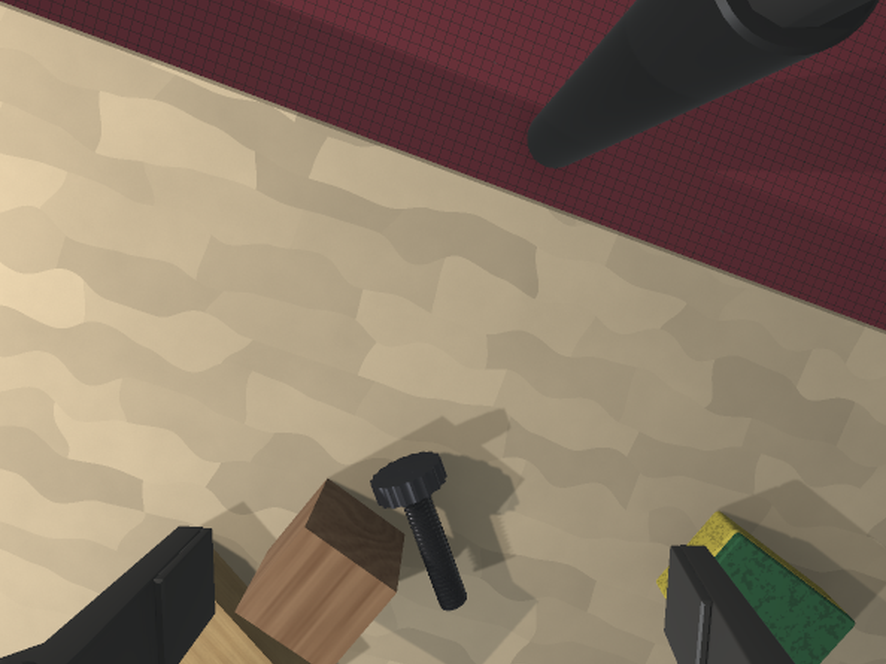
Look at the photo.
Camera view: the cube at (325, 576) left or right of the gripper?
Left
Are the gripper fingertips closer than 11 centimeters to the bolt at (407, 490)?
No
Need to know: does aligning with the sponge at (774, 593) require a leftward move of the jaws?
No
